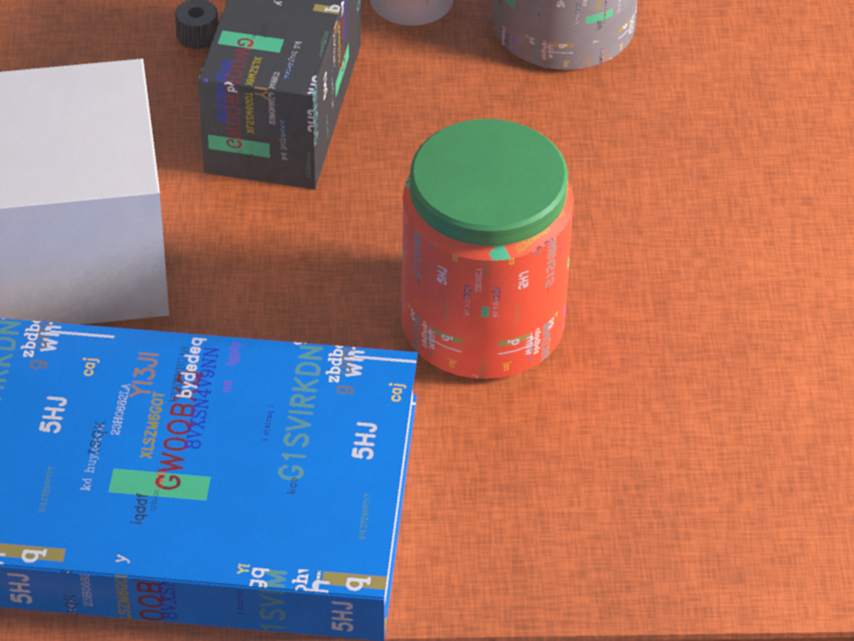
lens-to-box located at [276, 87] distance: 5.3 feet.
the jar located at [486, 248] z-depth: 4.9 feet.
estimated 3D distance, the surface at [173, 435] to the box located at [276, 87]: 0.7 feet.
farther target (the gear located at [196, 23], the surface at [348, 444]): The gear located at [196, 23].
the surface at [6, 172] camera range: 5.1 feet.
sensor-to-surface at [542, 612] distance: 4.8 feet.
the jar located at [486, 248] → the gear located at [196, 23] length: 1.0 feet.
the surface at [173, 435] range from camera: 4.9 feet.
